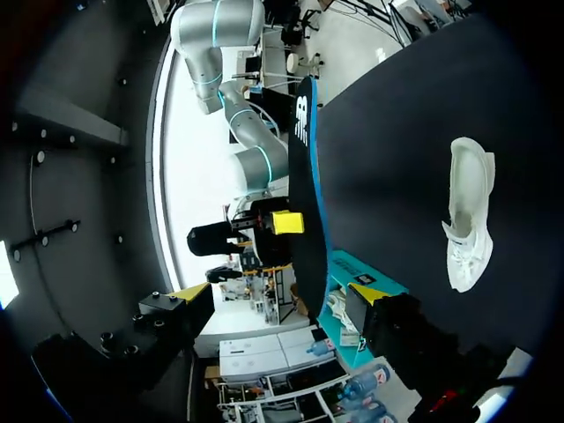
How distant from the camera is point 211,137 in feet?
9.293

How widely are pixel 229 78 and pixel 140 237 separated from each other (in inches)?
128.21

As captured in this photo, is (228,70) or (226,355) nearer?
(226,355)

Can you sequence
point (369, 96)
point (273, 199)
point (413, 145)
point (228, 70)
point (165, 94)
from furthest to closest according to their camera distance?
point (228, 70) → point (165, 94) → point (369, 96) → point (413, 145) → point (273, 199)

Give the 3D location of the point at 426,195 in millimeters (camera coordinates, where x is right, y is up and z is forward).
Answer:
(352, 51, 347)

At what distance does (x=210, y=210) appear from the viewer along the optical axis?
3039mm

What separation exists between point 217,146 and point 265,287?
2.576m

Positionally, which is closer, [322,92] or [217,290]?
[322,92]

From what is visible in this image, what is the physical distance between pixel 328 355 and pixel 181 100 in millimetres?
5106

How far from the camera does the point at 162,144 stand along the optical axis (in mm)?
2656

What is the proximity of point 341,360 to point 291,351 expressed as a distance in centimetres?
87.0

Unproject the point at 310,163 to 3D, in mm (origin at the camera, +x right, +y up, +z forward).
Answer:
(26, 45, 154)

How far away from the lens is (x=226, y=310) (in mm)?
3416

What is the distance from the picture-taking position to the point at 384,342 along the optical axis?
54 mm

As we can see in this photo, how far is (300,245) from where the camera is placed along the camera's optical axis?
0.211m

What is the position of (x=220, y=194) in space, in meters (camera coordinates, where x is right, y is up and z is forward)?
(-1.012, 0.369, 3.031)

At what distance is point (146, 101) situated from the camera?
6.961 ft

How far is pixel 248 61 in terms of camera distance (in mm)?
2422

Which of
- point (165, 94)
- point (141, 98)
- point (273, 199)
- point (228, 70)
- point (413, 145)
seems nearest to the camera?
point (273, 199)

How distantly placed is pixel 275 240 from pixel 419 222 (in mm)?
369

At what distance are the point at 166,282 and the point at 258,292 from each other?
177.4 centimetres

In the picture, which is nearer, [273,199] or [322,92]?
[273,199]

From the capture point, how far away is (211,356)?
9.456 ft
